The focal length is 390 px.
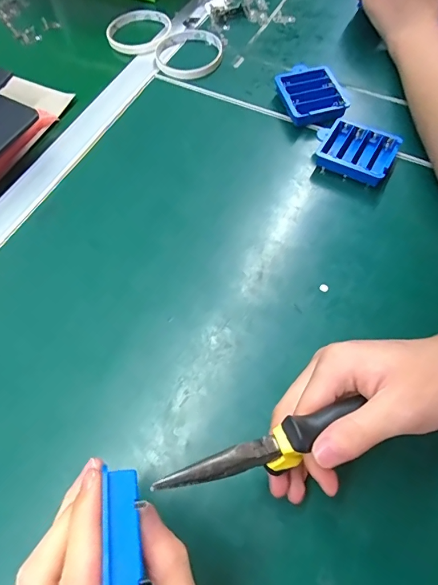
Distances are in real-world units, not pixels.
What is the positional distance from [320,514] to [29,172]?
0.411 metres

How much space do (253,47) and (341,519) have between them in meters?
0.509

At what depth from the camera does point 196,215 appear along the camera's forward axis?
0.386 m

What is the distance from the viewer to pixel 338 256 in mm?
361

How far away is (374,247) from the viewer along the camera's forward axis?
0.361 m

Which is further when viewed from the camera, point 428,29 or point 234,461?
point 428,29

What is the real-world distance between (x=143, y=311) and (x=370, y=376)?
0.643 feet

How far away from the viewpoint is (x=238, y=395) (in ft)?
0.995

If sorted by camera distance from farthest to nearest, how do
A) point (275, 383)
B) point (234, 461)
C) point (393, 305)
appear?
point (393, 305)
point (275, 383)
point (234, 461)

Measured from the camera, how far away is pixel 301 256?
0.361m

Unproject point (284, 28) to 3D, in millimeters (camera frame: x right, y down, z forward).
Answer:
(85, -342, 511)

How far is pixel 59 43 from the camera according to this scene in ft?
2.081

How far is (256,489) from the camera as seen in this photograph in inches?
10.94

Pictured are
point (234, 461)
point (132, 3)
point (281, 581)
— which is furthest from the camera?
point (132, 3)

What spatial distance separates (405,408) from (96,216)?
1.047ft

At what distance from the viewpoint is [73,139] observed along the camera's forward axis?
1.363ft

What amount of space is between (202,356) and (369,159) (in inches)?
10.81

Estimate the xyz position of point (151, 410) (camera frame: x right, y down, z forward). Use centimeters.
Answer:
(-5.2, 9.0, 30.3)

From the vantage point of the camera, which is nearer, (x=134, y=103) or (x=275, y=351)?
(x=275, y=351)

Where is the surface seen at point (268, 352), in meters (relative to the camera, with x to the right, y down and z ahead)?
(0.040, 0.048, 0.320)

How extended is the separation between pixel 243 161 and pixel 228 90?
0.351 feet

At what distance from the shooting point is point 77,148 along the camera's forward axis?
0.410 meters

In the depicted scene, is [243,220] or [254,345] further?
[243,220]
